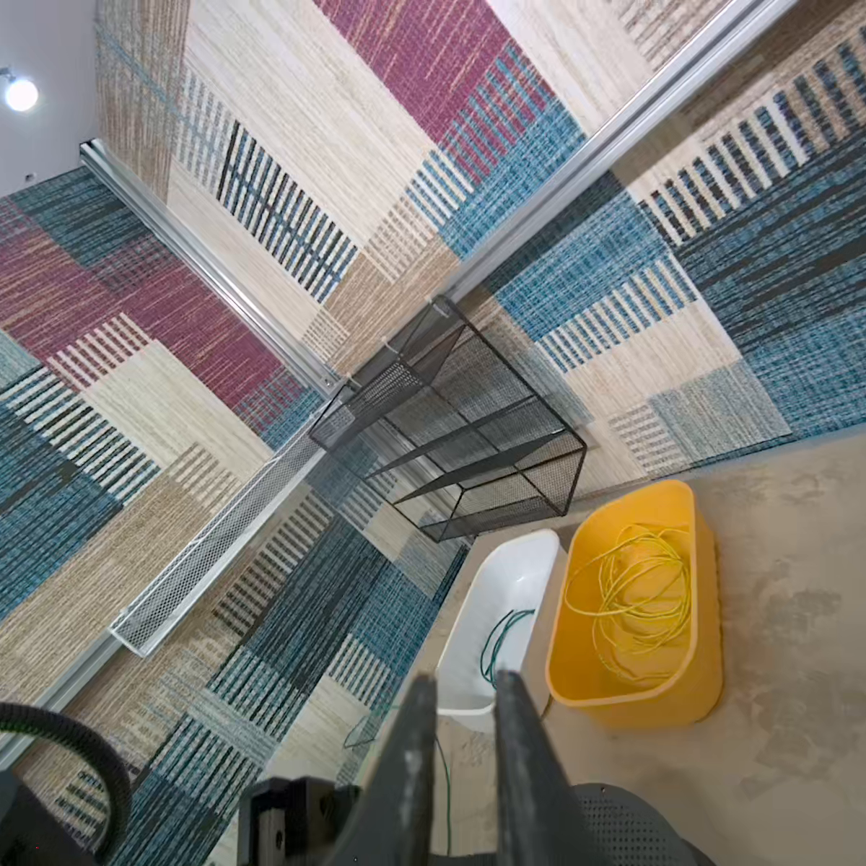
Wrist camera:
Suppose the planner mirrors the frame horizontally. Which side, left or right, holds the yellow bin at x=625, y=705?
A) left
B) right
A)
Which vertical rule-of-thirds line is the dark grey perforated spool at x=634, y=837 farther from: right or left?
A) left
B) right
A)
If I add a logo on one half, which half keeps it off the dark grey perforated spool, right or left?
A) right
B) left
B)
